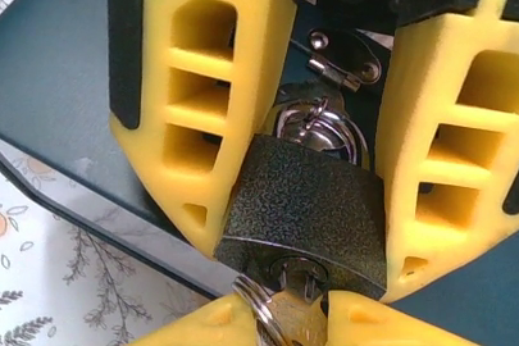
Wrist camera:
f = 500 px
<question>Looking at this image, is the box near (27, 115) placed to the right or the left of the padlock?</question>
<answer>left</answer>
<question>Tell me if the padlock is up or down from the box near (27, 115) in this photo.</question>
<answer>down</answer>
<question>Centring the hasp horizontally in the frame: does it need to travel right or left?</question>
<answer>left</answer>
